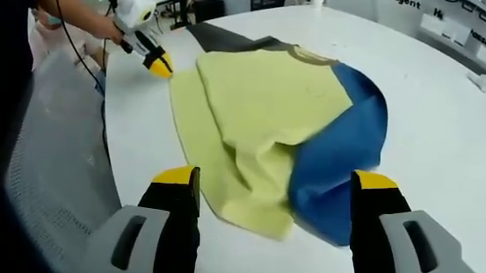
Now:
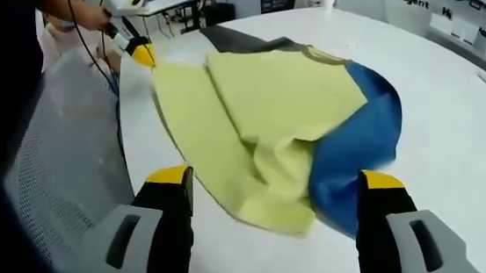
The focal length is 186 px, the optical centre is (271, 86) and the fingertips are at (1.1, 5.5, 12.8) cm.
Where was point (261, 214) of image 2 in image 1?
[242, 218]
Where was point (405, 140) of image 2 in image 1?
[391, 143]
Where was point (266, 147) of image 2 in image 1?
[247, 151]
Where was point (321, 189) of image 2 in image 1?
[300, 194]
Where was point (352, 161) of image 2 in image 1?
[335, 166]
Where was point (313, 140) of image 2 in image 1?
[295, 144]
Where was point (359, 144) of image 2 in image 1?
[343, 148]
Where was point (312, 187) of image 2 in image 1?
[291, 192]
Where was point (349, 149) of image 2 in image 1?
[331, 154]
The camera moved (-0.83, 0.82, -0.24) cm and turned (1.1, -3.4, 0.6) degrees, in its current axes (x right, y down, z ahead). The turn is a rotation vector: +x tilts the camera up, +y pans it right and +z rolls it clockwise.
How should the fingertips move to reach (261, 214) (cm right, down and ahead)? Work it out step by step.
In image 1: (242, 218)
Lens distortion: too large to triangulate
Estimated depth ~ 14.6 cm
Right of the camera ~ -0.9 cm
Down from the camera ~ 12.2 cm
From the fingertips = (right, down, depth) - fingertips = (-0.9, 12.2, 14.6) - (1.1, 5.5, 12.8) = (-2.0, 6.7, 1.8) cm
Between the fingers? no
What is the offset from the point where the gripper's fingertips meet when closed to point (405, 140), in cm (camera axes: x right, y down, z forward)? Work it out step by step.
In image 1: (391, 143)
Lens distortion: too large to triangulate
Estimated depth ~ 21.8 cm
Right of the camera ~ 20.2 cm
Down from the camera ~ 8.1 cm
From the fingertips = (right, down, depth) - fingertips = (20.2, 8.1, 21.8) - (1.1, 5.5, 12.8) = (19.1, 2.6, 9.0) cm
Between the fingers? no
